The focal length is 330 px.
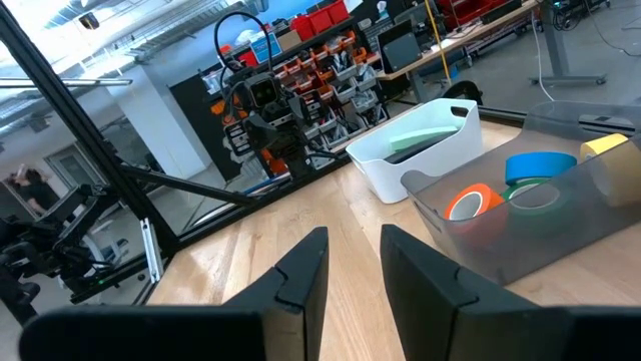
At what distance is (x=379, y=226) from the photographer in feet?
1.517

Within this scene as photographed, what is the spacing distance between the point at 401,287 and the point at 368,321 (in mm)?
260

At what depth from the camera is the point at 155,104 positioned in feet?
14.936

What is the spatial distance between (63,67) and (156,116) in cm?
114.4

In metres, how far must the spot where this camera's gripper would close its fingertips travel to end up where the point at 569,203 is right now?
0.235

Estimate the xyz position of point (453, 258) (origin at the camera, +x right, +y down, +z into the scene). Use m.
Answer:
(0.126, 0.073, 0.310)

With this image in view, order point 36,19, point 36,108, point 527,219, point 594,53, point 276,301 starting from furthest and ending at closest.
1. point 36,108
2. point 36,19
3. point 594,53
4. point 527,219
5. point 276,301

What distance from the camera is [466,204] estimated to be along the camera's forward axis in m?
0.345

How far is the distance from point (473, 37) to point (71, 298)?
2.531 m

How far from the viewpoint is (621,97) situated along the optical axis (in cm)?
205.6

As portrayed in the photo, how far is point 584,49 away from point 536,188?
3.834 meters

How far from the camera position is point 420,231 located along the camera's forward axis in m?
0.408

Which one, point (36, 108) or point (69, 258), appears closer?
point (69, 258)

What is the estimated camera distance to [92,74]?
4235mm

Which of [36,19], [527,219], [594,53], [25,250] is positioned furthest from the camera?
[36,19]

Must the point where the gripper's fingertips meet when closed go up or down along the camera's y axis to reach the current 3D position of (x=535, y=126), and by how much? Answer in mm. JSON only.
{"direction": "up", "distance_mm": 81}

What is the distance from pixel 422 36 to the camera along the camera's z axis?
2.372 m

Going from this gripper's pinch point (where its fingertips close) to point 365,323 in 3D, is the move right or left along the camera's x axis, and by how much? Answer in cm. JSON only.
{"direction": "right", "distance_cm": 3.2}

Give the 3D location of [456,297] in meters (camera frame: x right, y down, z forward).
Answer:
(0.025, 0.022, 0.060)

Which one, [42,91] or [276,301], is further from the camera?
[42,91]

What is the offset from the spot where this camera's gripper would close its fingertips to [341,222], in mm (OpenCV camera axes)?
(21, 47, 419)

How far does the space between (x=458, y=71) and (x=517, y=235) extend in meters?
4.428

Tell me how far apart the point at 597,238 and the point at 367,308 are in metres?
0.214

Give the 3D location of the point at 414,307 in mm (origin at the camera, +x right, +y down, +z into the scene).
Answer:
(22, 30, 76)

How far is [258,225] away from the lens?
683mm

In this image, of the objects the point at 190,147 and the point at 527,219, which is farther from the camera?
the point at 190,147

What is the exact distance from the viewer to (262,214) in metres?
0.735
